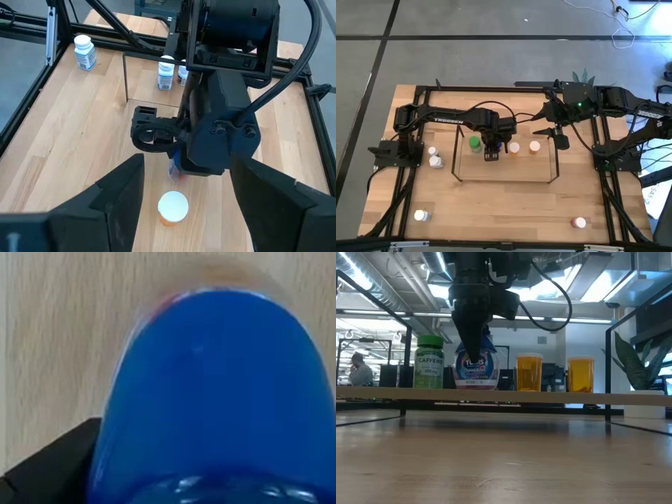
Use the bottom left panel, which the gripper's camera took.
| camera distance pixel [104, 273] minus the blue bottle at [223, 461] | 84 mm. |
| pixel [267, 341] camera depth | 80 mm. |
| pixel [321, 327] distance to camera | 158 mm. |
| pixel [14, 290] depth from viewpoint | 151 mm. |
